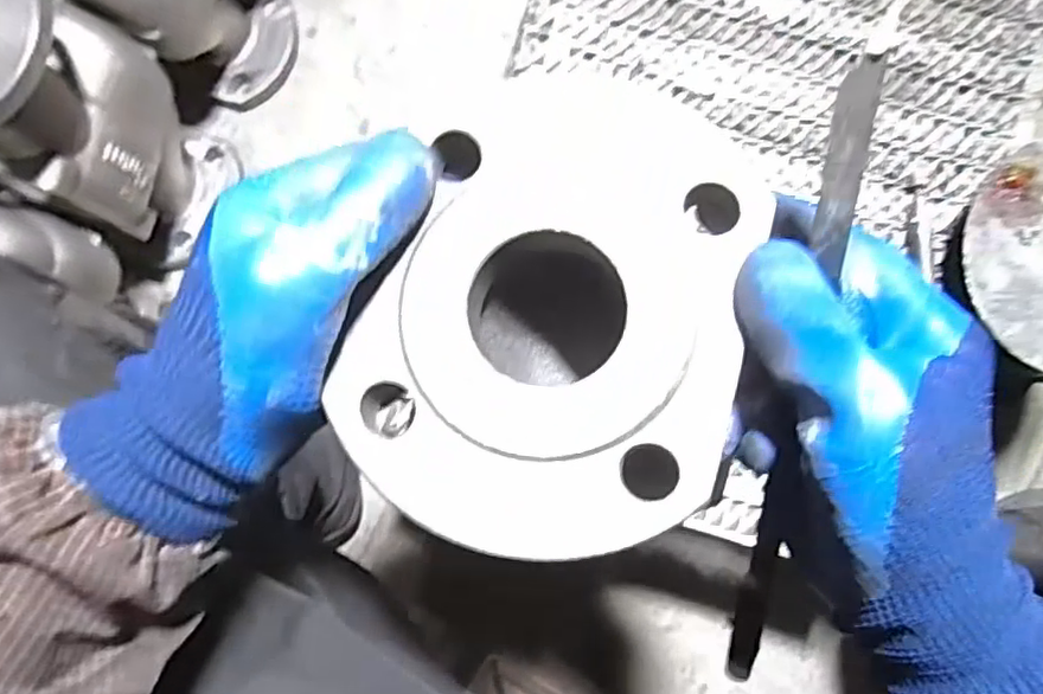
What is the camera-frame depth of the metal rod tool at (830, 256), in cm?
25.5
